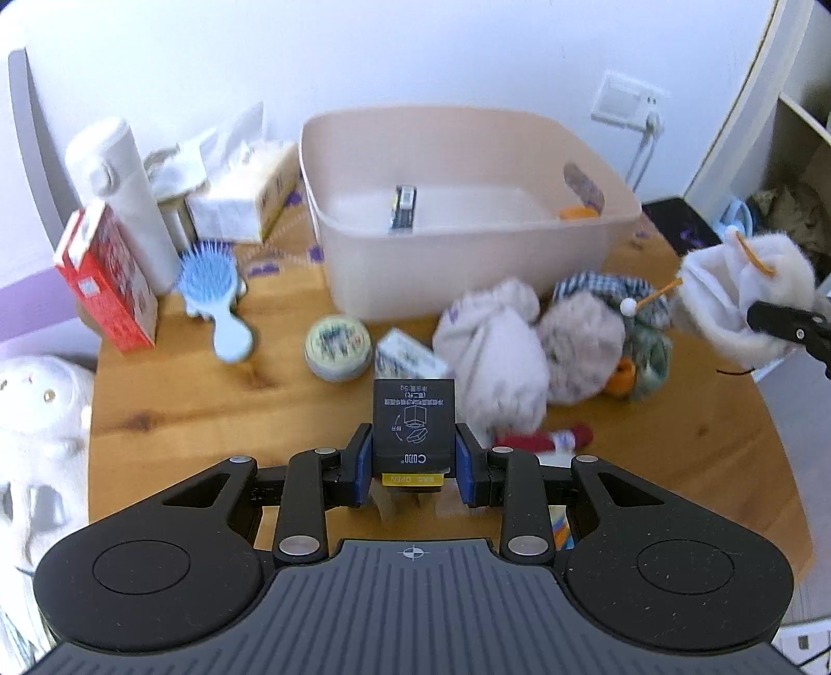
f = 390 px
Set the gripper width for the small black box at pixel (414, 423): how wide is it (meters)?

about 0.028 meters

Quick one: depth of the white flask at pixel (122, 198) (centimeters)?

about 23.4 centimeters

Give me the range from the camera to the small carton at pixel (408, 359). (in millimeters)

about 252 millimeters

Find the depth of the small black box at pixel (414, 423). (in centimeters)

about 13.2 centimeters

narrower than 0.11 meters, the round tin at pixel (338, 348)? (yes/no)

yes

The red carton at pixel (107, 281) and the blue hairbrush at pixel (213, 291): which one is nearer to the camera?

the red carton

